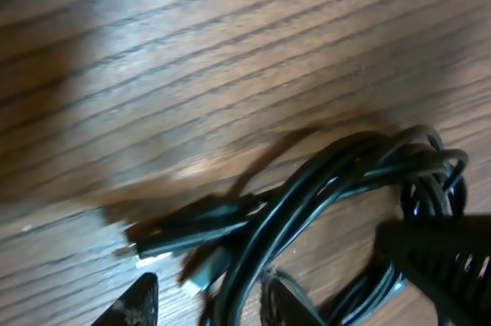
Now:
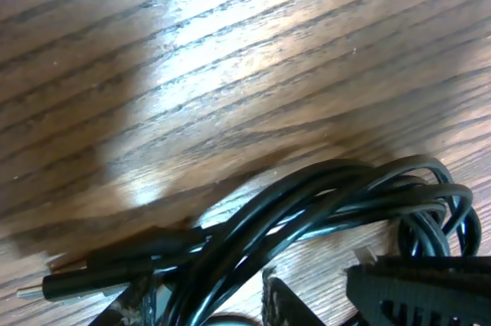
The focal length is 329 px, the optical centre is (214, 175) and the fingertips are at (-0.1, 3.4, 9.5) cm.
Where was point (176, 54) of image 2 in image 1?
[234, 62]
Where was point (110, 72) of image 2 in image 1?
[182, 73]
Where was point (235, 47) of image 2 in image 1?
[278, 59]
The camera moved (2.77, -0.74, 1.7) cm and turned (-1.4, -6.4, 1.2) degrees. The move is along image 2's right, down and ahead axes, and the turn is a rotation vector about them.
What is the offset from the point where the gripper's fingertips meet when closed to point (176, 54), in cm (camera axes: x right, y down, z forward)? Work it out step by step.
Same point in image 1: (234, 62)
Lens distortion: small
Without the rotation = (234, 62) rotated by (1.4, 6.4, -1.2) degrees = (269, 51)
Disparity in x = 269 - 176 = 93 px
Pixels from centre = 269 - 214 = 55 px
Depth = (focal length * move right - pixels from centre * move ahead) / disparity = (329 * 2.77 - 55 * 1.7) / 93 = (911.33 - 93.5) / 93 = 817.83 / 93 = 8.8 cm
Right of the camera = (x - centre x) * depth / focal length = (176 - 214) * 8.8 / 329 = -1.0 cm
Down from the camera = (y - centre y) * depth / focal length = (54 - 175) * 8.8 / 329 = -3.2 cm
From the fingertips = (right, down, depth) - fingertips = (-1.0, -3.2, 8.8) - (-0.1, 3.4, 9.5) = (-0.9, -6.6, -0.7) cm
Would the fingertips close on that exact spot? no
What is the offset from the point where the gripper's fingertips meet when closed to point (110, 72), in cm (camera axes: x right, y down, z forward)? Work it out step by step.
Same point in image 1: (182, 73)
Lens distortion: small
Without the rotation = (182, 73) rotated by (1.4, 6.4, -1.2) degrees = (217, 65)
Disparity in x = 217 - 110 = 107 px
Pixels from centre = 217 - 214 = 3 px
Depth = (focal length * move right - pixels from centre * move ahead) / disparity = (329 * 2.77 - 3 * 1.7) / 107 = (911.33 - 5.1) / 107 = 906.23 / 107 = 8.5 cm
Right of the camera = (x - centre x) * depth / focal length = (110 - 214) * 8.5 / 329 = -2.7 cm
Down from the camera = (y - centre y) * depth / focal length = (72 - 175) * 8.5 / 329 = -2.7 cm
From the fingertips = (right, down, depth) - fingertips = (-2.7, -2.7, 8.5) - (-0.1, 3.4, 9.5) = (-2.6, -6.1, -1.0) cm
Would the fingertips close on that exact spot? no
